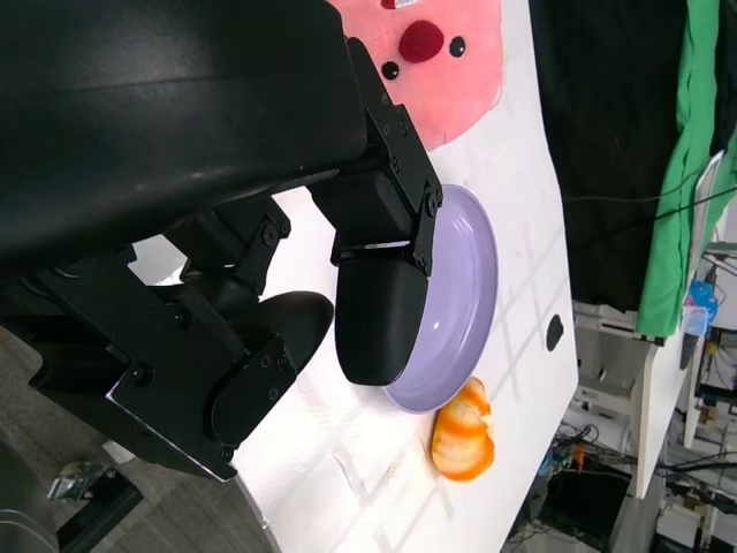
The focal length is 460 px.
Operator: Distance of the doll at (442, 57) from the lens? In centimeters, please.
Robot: Estimated at 24.5cm.
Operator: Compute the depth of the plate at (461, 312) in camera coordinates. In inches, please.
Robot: 18.3in from the camera.
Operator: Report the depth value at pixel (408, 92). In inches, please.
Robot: Roughly 10.1in.
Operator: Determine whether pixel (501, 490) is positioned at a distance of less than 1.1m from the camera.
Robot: Yes
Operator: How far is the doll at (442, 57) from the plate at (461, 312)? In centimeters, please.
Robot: About 27.4cm, straight-line.
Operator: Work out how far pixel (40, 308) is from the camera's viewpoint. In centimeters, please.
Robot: Pixel (40, 308) sits about 6.8cm away.
